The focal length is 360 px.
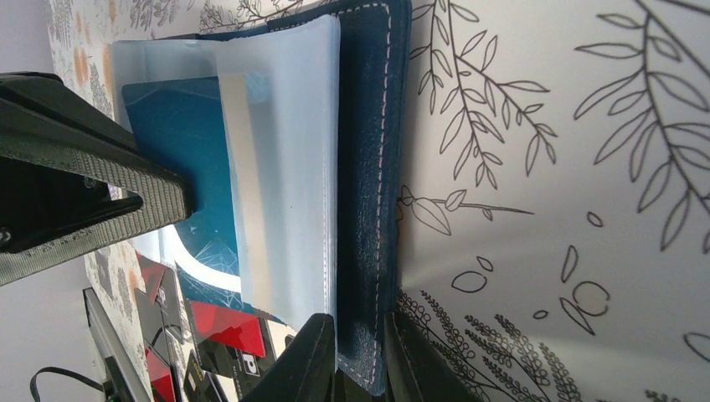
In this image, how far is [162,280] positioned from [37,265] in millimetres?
139

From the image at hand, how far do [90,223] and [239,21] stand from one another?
3.62 inches

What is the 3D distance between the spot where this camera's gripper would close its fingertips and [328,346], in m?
0.01

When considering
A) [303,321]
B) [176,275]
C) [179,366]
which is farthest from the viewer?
[179,366]

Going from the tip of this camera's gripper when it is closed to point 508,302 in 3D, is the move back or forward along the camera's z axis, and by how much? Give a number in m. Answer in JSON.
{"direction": "back", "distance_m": 0.022}

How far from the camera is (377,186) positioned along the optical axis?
0.09 m

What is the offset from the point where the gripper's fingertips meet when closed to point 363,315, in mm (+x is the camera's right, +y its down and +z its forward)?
(0, -4, 1)

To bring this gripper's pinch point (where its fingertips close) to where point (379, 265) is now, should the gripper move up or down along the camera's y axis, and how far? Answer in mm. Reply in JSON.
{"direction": "up", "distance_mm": 19}

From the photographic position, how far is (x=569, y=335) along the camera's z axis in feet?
0.21

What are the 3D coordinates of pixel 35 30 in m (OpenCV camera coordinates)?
(-0.471, -0.255, 0.523)

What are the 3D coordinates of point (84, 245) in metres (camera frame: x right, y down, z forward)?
(-0.098, 0.015, 0.128)

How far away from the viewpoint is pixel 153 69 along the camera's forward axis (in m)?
0.14

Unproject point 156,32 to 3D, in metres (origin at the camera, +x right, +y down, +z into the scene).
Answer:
(-0.111, -0.095, 0.197)

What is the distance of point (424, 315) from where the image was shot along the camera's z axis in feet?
0.29

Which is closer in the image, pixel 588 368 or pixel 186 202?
pixel 588 368

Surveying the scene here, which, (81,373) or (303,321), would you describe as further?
(81,373)

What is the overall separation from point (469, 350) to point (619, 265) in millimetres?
37

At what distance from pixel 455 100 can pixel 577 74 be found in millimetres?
23

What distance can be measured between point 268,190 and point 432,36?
0.208 ft

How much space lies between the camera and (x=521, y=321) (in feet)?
0.24

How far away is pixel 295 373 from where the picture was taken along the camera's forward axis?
0.205 feet

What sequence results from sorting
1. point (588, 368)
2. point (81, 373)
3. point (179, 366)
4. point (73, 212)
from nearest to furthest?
1. point (588, 368)
2. point (73, 212)
3. point (179, 366)
4. point (81, 373)

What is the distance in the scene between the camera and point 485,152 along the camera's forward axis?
2.84 inches

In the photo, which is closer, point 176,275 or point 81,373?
point 176,275

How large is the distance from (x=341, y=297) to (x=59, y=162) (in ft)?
0.33

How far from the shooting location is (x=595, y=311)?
0.06 meters

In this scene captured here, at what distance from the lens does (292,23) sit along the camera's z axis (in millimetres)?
108
